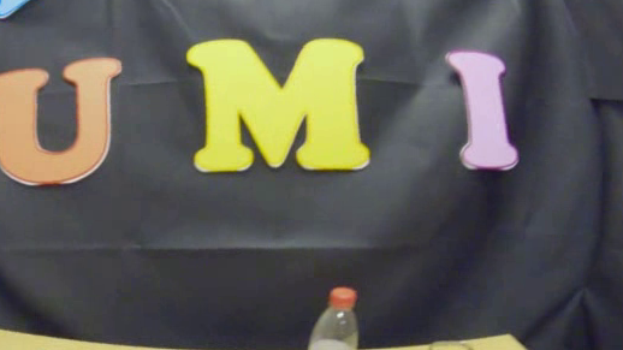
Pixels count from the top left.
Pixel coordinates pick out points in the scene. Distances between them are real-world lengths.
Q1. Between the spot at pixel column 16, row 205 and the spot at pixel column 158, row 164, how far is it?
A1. about 0.348 m

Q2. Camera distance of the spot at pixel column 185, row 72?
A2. about 0.756 m

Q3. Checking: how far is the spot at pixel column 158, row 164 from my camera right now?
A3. about 0.745 m

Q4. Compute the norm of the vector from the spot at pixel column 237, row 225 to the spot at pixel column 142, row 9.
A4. about 0.588 m

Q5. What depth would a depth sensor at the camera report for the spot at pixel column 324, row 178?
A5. about 0.805 m

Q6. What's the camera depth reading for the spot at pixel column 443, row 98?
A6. about 0.841 m

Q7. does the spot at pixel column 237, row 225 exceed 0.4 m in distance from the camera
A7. yes

